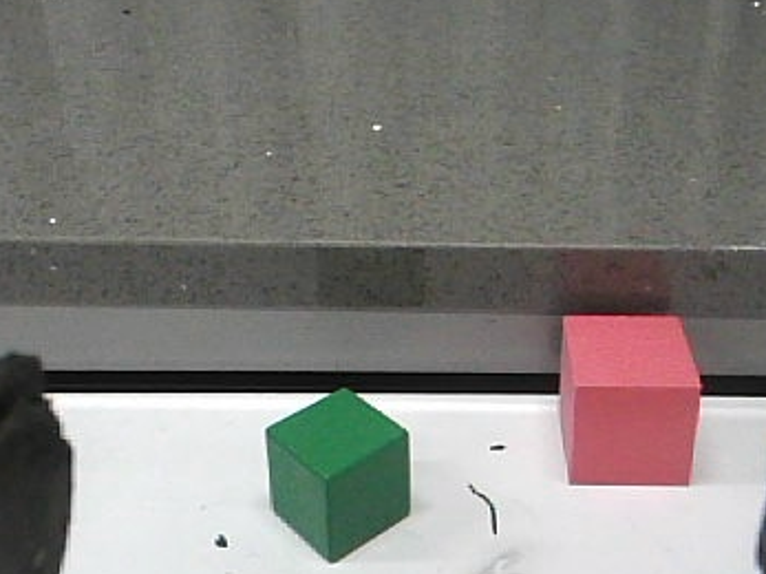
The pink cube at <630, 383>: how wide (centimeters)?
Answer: 6.4 centimeters
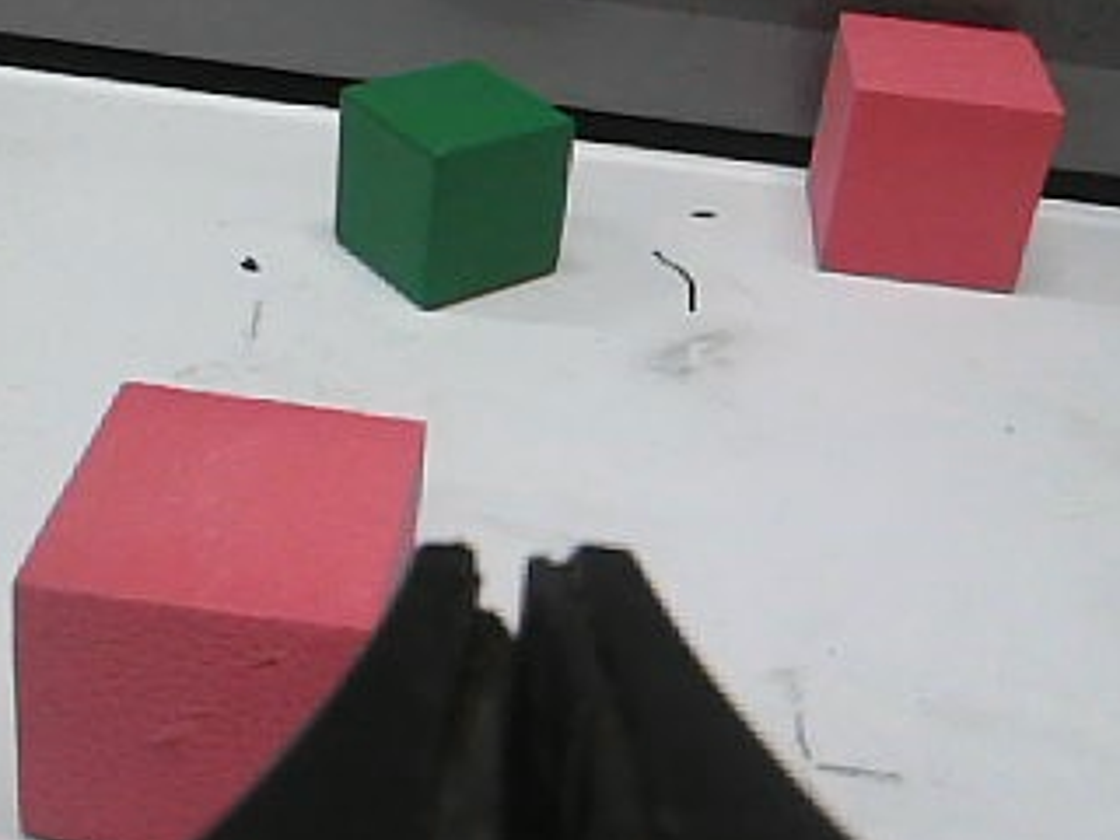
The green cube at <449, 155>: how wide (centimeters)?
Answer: 6.4 centimeters
